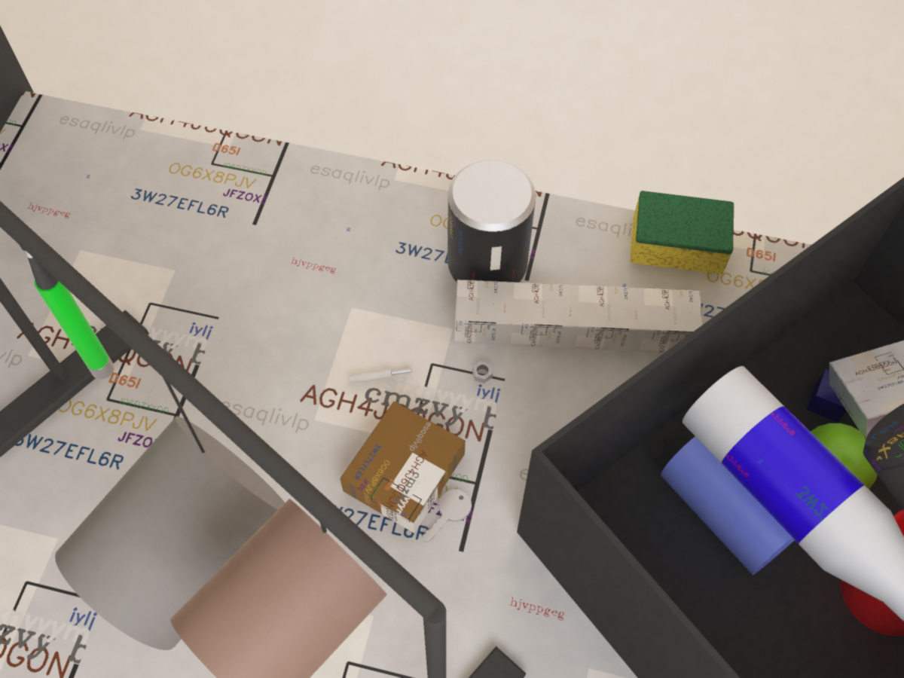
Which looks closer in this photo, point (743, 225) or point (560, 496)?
point (560, 496)

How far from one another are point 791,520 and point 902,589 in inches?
3.13

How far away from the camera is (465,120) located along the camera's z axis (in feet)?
6.438

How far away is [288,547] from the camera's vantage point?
19.10 inches

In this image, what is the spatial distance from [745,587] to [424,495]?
262 millimetres

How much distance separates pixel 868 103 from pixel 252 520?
174.7 centimetres

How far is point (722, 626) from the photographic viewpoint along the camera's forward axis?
2.644 feet

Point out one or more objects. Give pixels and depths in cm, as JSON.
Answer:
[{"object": "box", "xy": [574, 316], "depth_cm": 89.8}, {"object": "mug", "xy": [165, 532], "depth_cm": 58.6}]

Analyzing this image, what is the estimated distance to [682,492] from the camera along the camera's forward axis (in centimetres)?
82.2

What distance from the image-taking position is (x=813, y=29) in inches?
81.92

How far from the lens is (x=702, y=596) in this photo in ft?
2.681

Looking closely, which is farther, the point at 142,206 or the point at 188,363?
the point at 142,206

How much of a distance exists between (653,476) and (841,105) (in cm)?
137.7

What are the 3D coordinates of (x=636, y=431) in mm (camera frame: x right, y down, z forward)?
(148, 74, 836)

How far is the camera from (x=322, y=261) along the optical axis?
0.970 m

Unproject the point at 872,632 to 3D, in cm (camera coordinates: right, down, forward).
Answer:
(32.4, 22.6, 80.4)

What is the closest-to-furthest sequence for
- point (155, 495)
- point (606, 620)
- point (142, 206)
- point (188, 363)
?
point (155, 495), point (606, 620), point (188, 363), point (142, 206)

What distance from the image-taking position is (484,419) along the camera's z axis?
0.893m
